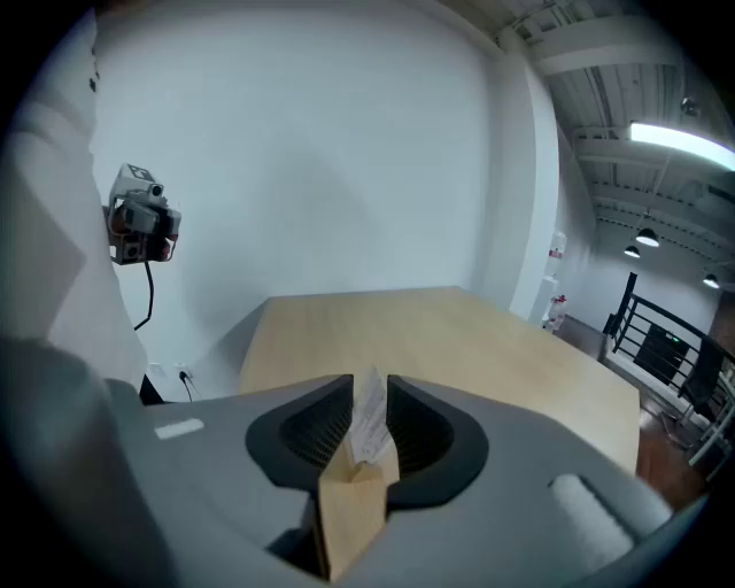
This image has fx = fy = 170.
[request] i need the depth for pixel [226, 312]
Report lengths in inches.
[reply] 24
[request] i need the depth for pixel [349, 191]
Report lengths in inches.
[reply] 24
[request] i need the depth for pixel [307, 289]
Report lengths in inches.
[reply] 27
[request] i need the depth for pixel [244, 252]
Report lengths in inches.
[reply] 22
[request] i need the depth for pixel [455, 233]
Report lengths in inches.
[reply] 33
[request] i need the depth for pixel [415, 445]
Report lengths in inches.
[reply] 3
